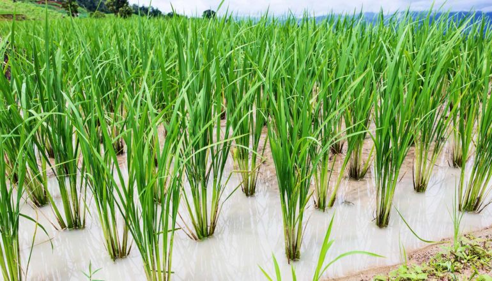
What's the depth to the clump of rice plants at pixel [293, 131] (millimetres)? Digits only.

1253

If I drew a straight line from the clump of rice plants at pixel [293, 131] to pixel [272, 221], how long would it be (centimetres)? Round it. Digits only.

36

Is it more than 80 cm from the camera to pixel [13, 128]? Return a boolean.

true

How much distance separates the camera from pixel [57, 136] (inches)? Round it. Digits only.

54

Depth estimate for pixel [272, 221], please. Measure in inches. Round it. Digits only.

58

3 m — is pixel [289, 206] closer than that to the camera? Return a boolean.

true

